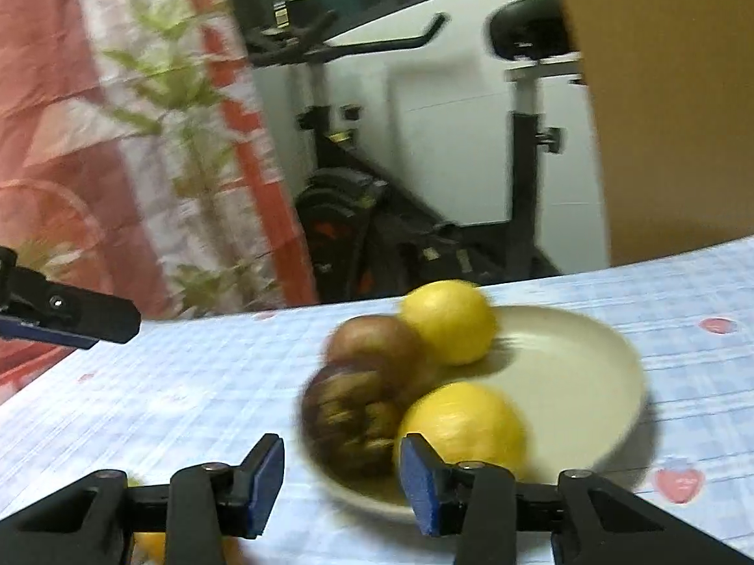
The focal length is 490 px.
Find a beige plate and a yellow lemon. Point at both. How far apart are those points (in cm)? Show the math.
Beige plate: pixel (574, 378), depth ≈ 25.9 cm
Yellow lemon: pixel (452, 313), depth ≈ 28.9 cm
Offset across the image ≈ 7.9 cm
Depth offset = 28.9 - 25.9 = 3.0 cm
Total distance = sqrt(offset across the image^2 + depth offset^2) = sqrt(7.9^2 + 3.0^2) = 8.5 cm
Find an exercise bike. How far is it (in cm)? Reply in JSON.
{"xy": [376, 240], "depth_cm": 119.8}
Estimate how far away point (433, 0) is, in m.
1.05
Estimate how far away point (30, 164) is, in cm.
79.8
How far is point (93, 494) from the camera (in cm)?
7.8
